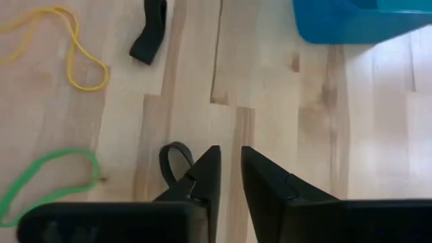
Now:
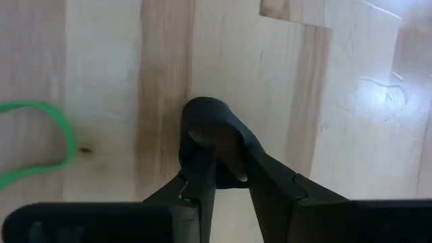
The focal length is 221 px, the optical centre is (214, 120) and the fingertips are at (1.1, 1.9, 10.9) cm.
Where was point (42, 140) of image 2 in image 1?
[78, 173]
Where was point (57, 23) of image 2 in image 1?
[98, 109]
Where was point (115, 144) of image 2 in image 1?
[123, 175]
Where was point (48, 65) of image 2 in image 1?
[90, 130]
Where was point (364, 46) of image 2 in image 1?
[276, 119]
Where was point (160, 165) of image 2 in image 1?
[147, 190]
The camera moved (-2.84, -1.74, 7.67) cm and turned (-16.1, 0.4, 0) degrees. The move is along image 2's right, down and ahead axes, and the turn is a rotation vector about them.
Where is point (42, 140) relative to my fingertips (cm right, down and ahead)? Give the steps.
Same point in image 1: (78, 173)
Lens distortion: small
Corrected for the turn = (78, 173) rotated by (16.1, -0.4, 0) degrees = (80, 110)
Parallax in x = 80 − 42 = 38 px
Pixels from centre = 80 − 214 = -134 px
Depth = (focal length × move right − pixels from centre × move ahead) ÷ parallax = (221 × (-2.84) − (-134) × 7.67) ÷ 38 = (-627.64 − (-1027.78)) ÷ 38 = 400.14 ÷ 38 = 10.5 cm
Right of the camera ≈ -8.3 cm
Down from the camera ≈ 1.0 cm
From the fingertips = (right, down, depth) − fingertips = (-8.3, 1.0, 10.5) − (1.1, 1.9, 10.9) = (-9.4, -0.9, -0.4) cm
Would closing now pinch that exact spot? no
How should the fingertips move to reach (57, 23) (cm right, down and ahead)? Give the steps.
Same point in image 1: (98, 109)
Lens distortion: small
Corrected for the turn = (98, 109) rotated by (16.1, -0.4, 0) degrees = (89, 44)
Parallax in x = 89 − 57 = 32 px
Pixels from centre = 89 − 214 = -125 px
Depth = (focal length × move right − pixels from centre × move ahead) ÷ parallax = (221 × (-2.84) − (-125) × 7.67) ÷ 32 = (-627.64 − (-958.75)) ÷ 32 = 331.11 ÷ 32 = 10.3 cm
Right of the camera = (x − centre x) × depth ÷ focal length = (57 − 214) × 10.3 ÷ 221 = -7.3 cm
Down from the camera = (y − centre y) × depth ÷ focal length = (23 − 120) × 10.3 ÷ 221 = -4.5 cm
From the fingertips = (right, down, depth) − fingertips = (-7.3, -4.5, 10.3) − (1.1, 1.9, 10.9) = (-8.4, -6.4, -0.6) cm
Would closing now pinch that exact spot? no
